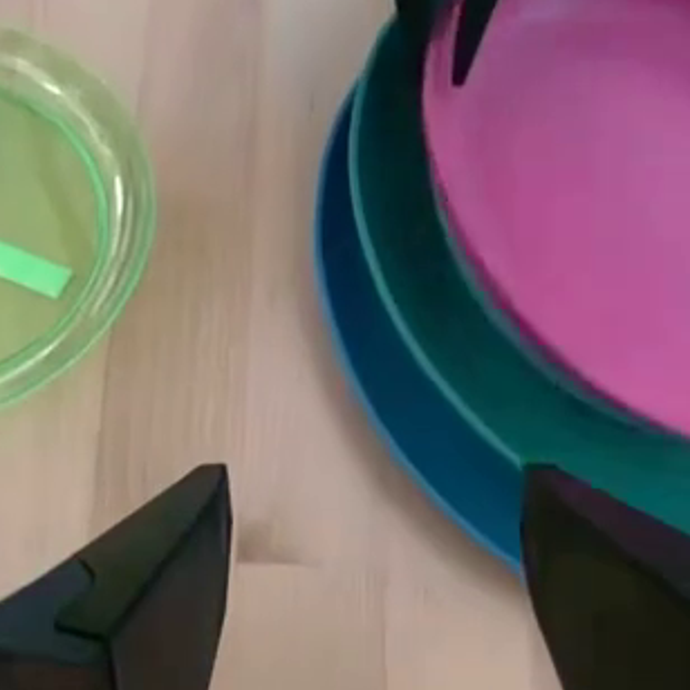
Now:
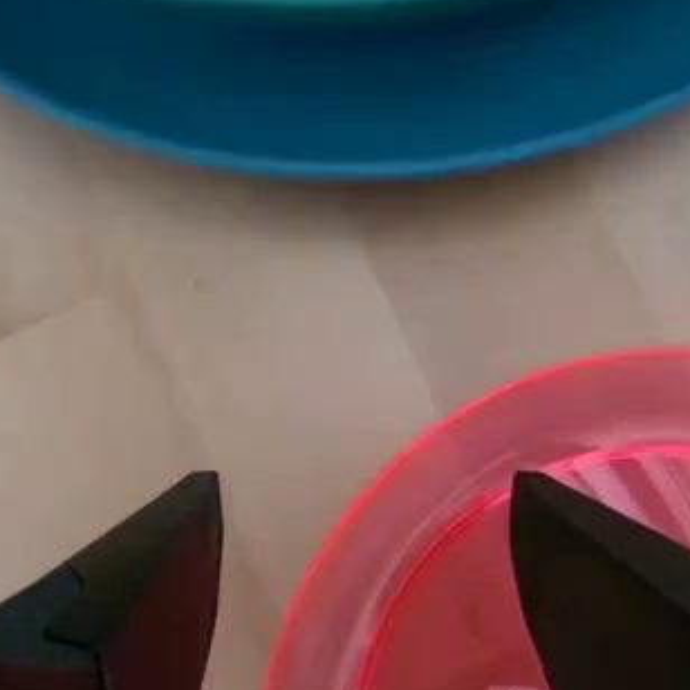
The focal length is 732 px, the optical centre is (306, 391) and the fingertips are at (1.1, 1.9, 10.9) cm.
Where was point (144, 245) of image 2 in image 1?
[403, 553]
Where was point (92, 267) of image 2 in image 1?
[368, 551]
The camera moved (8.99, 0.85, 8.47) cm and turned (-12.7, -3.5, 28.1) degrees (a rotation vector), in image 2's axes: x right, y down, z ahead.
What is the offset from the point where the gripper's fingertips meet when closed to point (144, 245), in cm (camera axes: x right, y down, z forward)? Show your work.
In image 1: (403, 553)
Lens distortion: small
Corrected for the turn = (403, 553) rotated by (12.7, 3.5, -28.1) degrees = (471, 321)
Disparity in x = 471 − 144 = 327 px
Pixels from centre = 471 − 306 = 165 px
Depth = (focal length × move right − pixels from centre × move ahead) ÷ disparity = (732 × 8.99 − 165 × 8.47) ÷ 327 = (6580.68 − 1397.55) ÷ 327 = 5183.13 ÷ 327 = 15.9 cm
Right of the camera = (x − centre x) × depth ÷ focal length = (144 − 306) × 15.9 ÷ 732 = -3.5 cm
Down from the camera = (y − centre y) × depth ÷ focal length = (245 − 391) × 15.9 ÷ 732 = -3.2 cm
Offset = (right, down, depth) − fingertips = (-3.5, -3.2, 15.9) − (1.1, 1.9, 10.9) = (-4.6, -5.1, 5.0) cm
Between the fingers? no
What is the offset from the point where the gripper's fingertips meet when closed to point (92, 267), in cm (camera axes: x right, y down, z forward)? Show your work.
In image 1: (368, 551)
Lens distortion: small
Corrected for the turn = (368, 551) rotated by (12.7, 3.5, -28.1) degrees = (439, 335)
Disparity in x = 439 − 92 = 347 px
Pixels from centre = 439 − 306 = 133 px
Depth = (focal length × move right − pixels from centre × move ahead) ÷ disparity = (732 × 8.99 − 133 × 8.47) ÷ 347 = (6580.68 − 1126.51) ÷ 347 = 5454.17 ÷ 347 = 15.7 cm
Right of the camera = (x − centre x) × depth ÷ focal length = (92 − 306) × 15.7 ÷ 732 = -4.6 cm
Down from the camera = (y − centre y) × depth ÷ focal length = (267 − 391) × 15.7 ÷ 732 = -2.7 cm
Offset = (right, down, depth) − fingertips = (-4.6, -2.7, 15.7) − (1.1, 1.9, 10.9) = (-5.7, -4.6, 4.8) cm
Between the fingers? no
